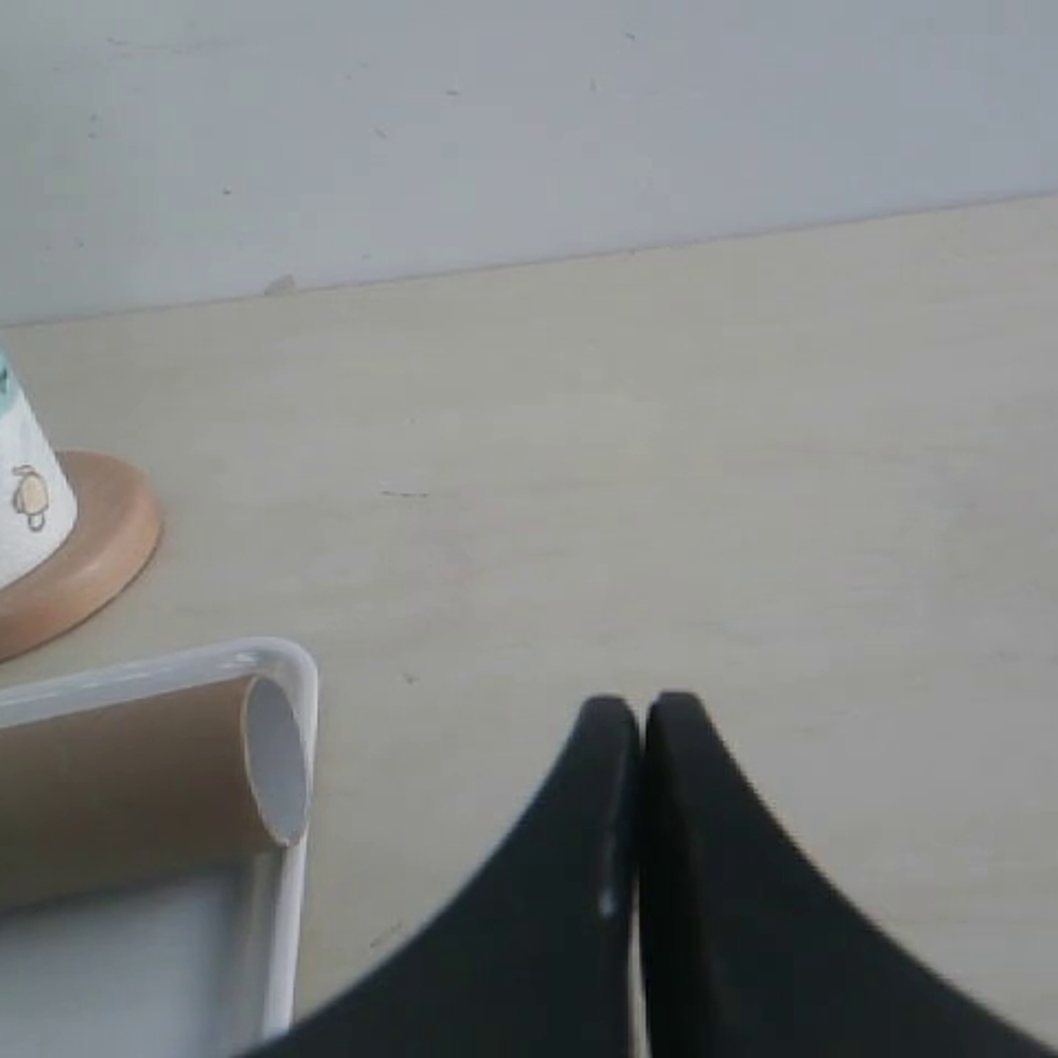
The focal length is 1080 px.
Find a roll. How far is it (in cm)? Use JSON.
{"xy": [184, 781], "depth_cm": 29.2}
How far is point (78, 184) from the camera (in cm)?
64.4
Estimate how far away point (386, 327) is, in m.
0.63
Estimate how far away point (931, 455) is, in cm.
46.1
